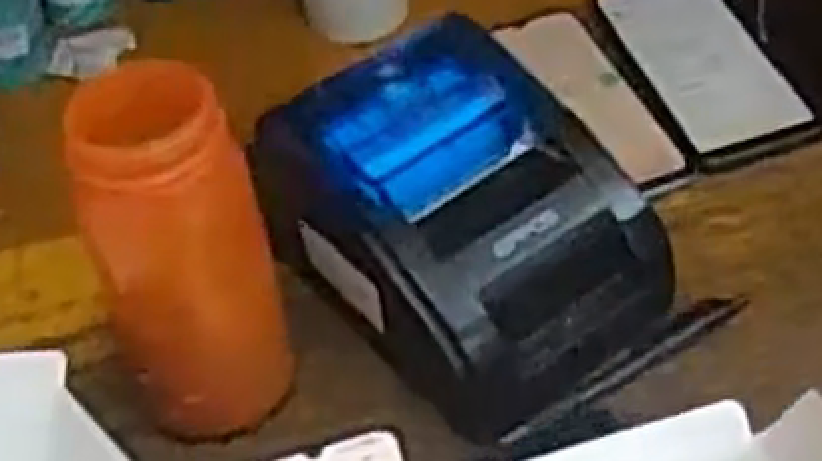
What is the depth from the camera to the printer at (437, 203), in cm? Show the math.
Opposite edges: (317, 81), (600, 367)
Actual size parallel to the image plane ≈ 19.3 cm
Size in the image = √((600 − 317)² + (367 − 81)²) = 402 px
Focal length ≈ 1460 px
Depth = focal length × actual size / size in the image = 1460 × 19.3 / 402 = 70.1 cm
